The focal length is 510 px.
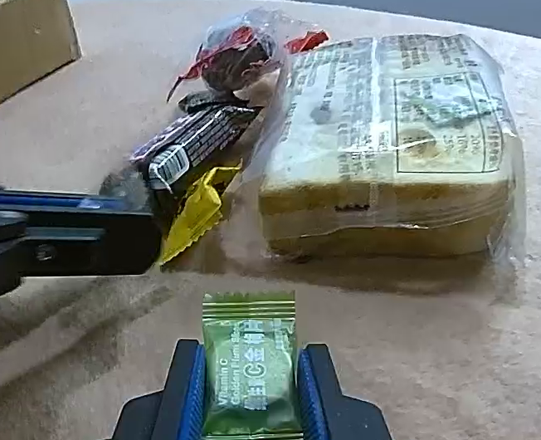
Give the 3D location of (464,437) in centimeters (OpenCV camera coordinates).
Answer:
(4.7, 5.2, 10.9)

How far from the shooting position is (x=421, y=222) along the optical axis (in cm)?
14.6

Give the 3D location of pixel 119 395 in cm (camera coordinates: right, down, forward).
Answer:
(-4.0, 4.7, 12.8)

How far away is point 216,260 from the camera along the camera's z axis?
0.166m

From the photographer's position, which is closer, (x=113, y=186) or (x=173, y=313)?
(x=173, y=313)

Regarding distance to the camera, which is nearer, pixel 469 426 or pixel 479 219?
pixel 469 426

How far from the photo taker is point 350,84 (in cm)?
18.4

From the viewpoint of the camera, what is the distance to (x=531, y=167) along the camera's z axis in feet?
0.619

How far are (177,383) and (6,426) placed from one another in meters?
0.063

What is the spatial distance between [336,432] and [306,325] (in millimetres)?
57

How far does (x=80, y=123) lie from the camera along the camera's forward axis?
25.6 centimetres

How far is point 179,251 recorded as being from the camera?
0.524 feet

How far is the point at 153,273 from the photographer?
16.4 cm

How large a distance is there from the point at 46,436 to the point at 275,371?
0.065 meters

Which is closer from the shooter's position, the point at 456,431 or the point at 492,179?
the point at 456,431

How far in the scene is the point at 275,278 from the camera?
0.157 metres

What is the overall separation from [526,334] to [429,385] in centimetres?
3.4

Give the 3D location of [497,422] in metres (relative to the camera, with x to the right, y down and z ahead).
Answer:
(0.057, 0.050, 0.111)

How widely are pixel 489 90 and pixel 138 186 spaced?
0.127 meters

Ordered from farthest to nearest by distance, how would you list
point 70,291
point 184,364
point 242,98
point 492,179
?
point 242,98 → point 70,291 → point 492,179 → point 184,364

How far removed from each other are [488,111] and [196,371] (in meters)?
0.121

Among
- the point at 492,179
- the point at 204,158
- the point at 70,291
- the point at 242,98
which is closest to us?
the point at 492,179

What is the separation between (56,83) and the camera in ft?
1.016
